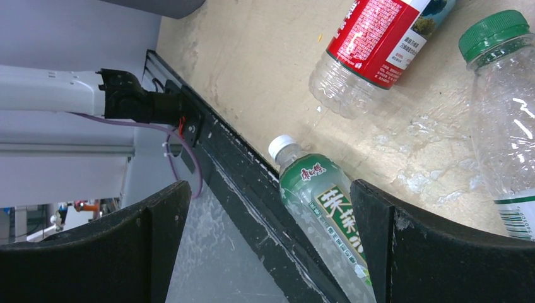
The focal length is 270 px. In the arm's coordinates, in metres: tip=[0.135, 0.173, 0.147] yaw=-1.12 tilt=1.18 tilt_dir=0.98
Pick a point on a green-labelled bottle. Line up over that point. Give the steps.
Green-labelled bottle: pixel (325, 218)
Going straight down, the gripper lands at: (394, 175)
Error right in the picture ≈ -0.027 m
Error up in the picture ≈ -0.033 m
Picture right, in the arm's axes = (cos(yaw), sin(yaw)) = (cos(-1.12), sin(-1.12)) = (0.436, -0.900)
Picture up, in the arm's axes = (-sin(yaw), cos(yaw)) = (0.900, 0.436)
Move = error right * picture right + error up * picture up = -0.027 * (0.436, -0.900) + (-0.033) * (0.900, 0.436) = (-0.041, 0.010) m
New position = tip + move = (0.135, 0.173) + (-0.041, 0.010) = (0.094, 0.183) m
Distance to move = sqrt((-0.041)^2 + 0.010^2) = 0.042 m
Lined up already (within 0.02 m)? 0.042 >= 0.02, so no
